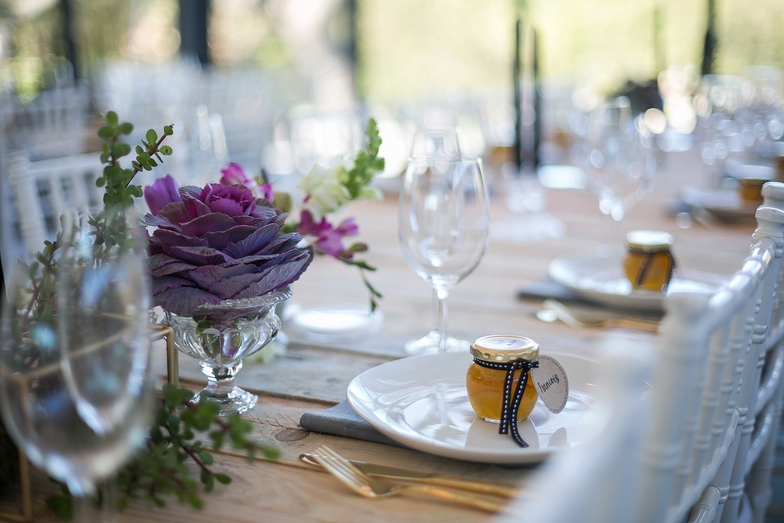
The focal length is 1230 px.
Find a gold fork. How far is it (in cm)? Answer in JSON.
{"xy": [393, 488], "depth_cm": 103.5}
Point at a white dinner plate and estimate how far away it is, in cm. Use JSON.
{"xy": [451, 415], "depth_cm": 114.1}
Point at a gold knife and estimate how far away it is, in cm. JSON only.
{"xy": [425, 478], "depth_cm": 104.8}
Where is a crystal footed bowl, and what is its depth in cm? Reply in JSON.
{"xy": [227, 342], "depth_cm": 118.8}
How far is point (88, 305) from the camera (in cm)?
92.2
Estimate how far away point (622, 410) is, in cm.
79.1
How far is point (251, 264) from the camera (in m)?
1.152
